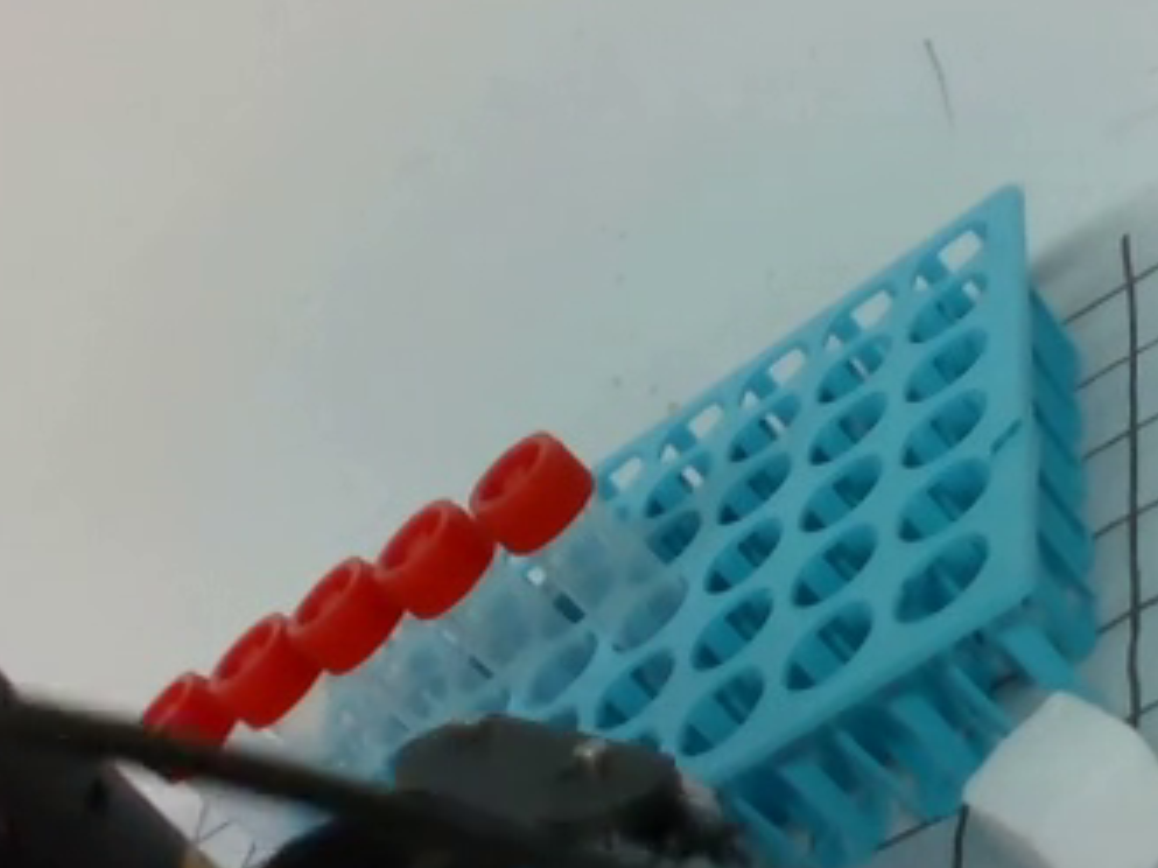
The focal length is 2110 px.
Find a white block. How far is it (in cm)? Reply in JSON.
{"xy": [1075, 799], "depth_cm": 38.5}
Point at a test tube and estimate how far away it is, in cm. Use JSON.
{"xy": [540, 509], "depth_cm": 47.4}
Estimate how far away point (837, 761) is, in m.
0.442
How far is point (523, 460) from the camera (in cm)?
48.2
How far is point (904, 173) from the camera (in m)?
0.569
